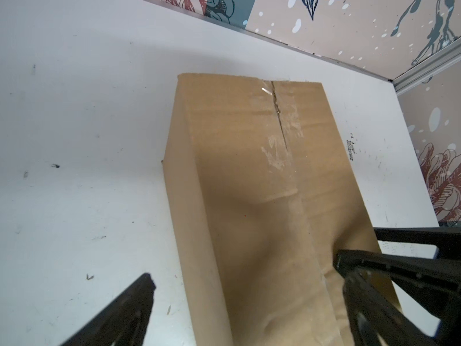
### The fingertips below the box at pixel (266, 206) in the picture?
Yes.

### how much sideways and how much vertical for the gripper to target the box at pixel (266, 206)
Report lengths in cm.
You'd go 1.4 cm right and 1.2 cm up.

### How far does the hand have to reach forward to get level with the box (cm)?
About 4.1 cm.

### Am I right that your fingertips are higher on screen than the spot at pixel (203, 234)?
No.

